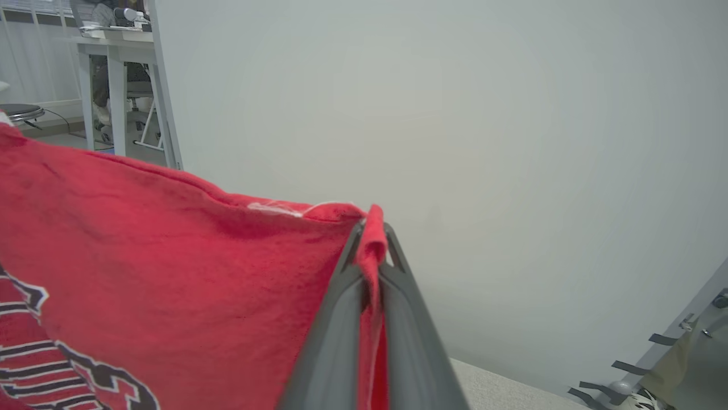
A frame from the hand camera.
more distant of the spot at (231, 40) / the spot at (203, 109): The spot at (203, 109)
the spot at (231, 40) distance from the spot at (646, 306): 37.0 inches
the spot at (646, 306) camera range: 18.6 inches
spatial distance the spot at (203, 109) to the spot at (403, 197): 20.7 inches
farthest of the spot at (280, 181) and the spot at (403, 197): The spot at (280, 181)
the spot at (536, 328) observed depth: 22.4 inches
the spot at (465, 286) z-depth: 23.3 inches
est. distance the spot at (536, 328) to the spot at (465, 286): 6.5 inches
